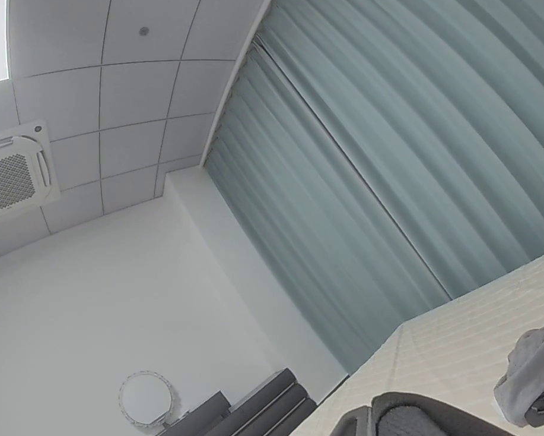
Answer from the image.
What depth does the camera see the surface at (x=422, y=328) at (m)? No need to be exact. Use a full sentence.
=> The distance between the lens and the surface at (x=422, y=328) is 1.4 meters.
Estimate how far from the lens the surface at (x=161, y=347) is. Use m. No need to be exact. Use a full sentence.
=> The surface at (x=161, y=347) is at a depth of 2.9 meters.
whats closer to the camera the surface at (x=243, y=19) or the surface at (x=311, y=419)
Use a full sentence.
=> Of the two, the surface at (x=243, y=19) and the surface at (x=311, y=419), the one nearest the camera is the surface at (x=311, y=419).
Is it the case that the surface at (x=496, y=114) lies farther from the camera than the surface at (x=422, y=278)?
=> no
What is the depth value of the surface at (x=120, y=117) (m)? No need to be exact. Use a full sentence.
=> From the viewpoint of this photo, the surface at (x=120, y=117) is 2.5 meters away.
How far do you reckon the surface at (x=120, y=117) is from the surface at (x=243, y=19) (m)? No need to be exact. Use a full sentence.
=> The real-world distance between the surface at (x=120, y=117) and the surface at (x=243, y=19) is approximately 1.2 meters.
